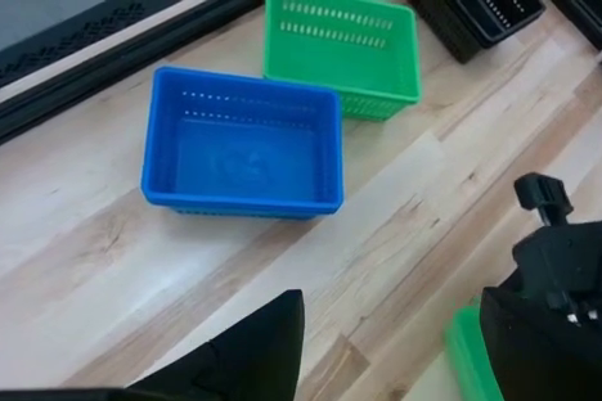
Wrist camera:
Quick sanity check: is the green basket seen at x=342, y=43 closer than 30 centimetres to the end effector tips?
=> no
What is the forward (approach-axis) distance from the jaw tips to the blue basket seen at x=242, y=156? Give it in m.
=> about 0.303 metres
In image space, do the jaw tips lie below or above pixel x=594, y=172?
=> below
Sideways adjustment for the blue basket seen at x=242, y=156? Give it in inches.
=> 4.6 inches left
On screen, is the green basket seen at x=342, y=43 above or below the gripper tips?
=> above
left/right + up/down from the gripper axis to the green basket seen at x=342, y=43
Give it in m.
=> 0.024 metres left; 0.100 metres up
